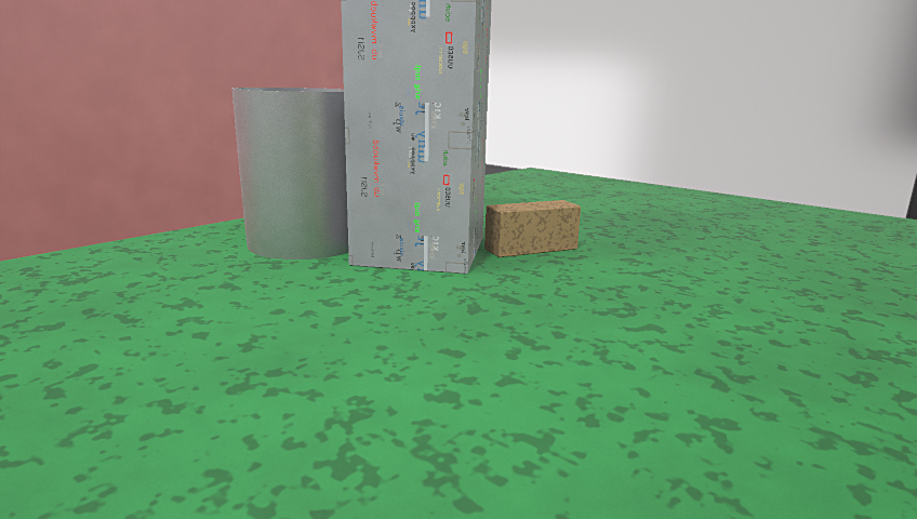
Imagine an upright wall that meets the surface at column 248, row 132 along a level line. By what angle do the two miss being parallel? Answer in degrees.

0

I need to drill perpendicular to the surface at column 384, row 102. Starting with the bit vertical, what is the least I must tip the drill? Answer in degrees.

90

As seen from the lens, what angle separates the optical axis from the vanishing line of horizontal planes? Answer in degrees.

17

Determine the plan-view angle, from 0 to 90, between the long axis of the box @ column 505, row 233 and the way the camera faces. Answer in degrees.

66

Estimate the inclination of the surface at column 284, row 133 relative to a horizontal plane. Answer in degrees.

90

